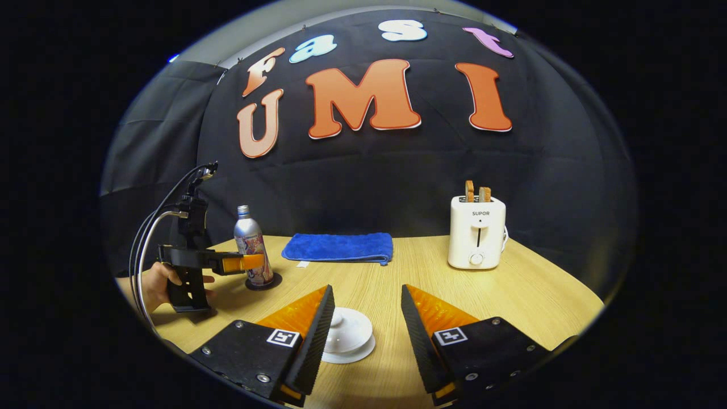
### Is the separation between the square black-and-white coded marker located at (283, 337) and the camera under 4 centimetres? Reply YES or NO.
NO

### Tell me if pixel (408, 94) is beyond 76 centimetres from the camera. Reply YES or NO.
NO

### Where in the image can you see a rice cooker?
This image doesn't seem to have a rice cooker in it.

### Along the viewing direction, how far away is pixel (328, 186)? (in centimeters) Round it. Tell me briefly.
58 centimetres or so.

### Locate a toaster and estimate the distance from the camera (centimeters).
(476, 232), 30 centimetres

